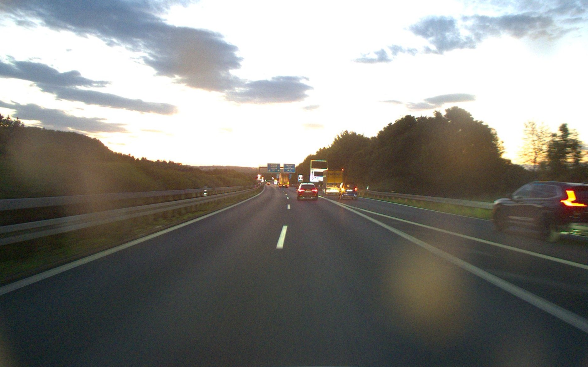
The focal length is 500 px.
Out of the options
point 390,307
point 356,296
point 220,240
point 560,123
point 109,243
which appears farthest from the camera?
point 560,123

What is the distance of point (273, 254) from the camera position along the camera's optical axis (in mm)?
10832

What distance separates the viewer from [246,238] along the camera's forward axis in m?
14.2

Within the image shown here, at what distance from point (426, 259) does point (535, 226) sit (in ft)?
21.0

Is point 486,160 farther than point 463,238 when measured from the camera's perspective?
Yes

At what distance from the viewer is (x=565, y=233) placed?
1331cm

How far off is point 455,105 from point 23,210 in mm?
76579

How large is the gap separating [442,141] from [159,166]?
58924 mm

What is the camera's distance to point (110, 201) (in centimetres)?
1437

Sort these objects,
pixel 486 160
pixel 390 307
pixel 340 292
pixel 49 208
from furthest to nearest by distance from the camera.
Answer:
pixel 486 160 → pixel 49 208 → pixel 340 292 → pixel 390 307

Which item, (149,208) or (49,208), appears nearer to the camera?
(49,208)

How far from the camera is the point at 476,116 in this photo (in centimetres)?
7913

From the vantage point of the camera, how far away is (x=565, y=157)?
114 ft

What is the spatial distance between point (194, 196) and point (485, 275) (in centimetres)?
2006

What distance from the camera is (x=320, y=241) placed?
1337 centimetres

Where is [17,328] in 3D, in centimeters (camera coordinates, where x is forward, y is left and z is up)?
(532, 291, -145)

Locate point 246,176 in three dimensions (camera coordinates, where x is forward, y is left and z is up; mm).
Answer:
(66452, 6223, 845)

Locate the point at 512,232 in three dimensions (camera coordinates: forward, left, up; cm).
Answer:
(1658, -725, -155)

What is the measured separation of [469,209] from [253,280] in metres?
22.8

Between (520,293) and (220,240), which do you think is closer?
(520,293)

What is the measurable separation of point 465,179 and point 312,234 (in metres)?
55.0

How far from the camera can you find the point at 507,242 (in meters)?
12.9

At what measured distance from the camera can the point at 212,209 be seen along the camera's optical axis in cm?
2797
